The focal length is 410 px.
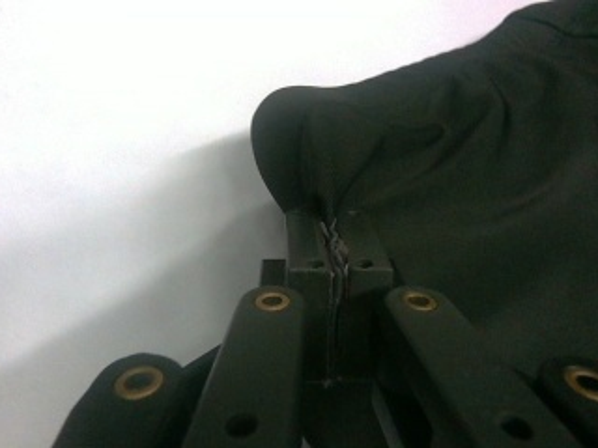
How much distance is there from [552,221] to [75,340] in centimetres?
19.0

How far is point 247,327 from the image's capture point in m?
0.07

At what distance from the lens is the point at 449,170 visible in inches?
6.90

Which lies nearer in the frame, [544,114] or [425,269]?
[425,269]

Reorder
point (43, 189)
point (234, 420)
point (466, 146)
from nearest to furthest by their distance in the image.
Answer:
point (234, 420) → point (43, 189) → point (466, 146)

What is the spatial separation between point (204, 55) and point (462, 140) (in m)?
0.12

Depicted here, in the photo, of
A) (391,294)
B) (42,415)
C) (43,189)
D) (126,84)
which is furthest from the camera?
(126,84)

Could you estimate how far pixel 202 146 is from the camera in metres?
0.16

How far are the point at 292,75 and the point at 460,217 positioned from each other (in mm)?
94

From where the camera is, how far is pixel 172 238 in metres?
0.14

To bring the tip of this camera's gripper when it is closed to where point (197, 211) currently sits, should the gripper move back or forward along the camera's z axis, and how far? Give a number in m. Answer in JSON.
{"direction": "forward", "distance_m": 0.031}

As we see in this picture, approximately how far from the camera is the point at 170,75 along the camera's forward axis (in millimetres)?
165

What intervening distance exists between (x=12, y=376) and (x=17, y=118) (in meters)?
0.09

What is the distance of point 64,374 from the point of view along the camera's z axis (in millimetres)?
116

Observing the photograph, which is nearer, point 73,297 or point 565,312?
point 73,297

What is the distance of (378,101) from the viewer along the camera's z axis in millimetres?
170

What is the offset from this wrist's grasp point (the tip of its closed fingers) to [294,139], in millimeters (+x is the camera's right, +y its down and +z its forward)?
(-7, -37, 25)

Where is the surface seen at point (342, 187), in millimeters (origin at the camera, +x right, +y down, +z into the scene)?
(15, -13, 141)

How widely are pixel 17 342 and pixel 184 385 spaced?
3.44 inches

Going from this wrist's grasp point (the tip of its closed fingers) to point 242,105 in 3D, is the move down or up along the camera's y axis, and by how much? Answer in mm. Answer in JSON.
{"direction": "up", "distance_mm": 57}

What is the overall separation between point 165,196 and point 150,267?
2.7 centimetres

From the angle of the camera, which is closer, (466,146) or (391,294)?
(391,294)

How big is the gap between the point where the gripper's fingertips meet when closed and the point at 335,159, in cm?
4.1

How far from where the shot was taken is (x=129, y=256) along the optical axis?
134 millimetres

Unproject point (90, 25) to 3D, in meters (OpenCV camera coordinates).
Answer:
(-0.088, -0.084, 0.166)

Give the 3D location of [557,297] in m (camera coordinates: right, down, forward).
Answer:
(0.105, 0.030, 0.168)

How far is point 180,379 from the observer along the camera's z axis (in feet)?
0.20
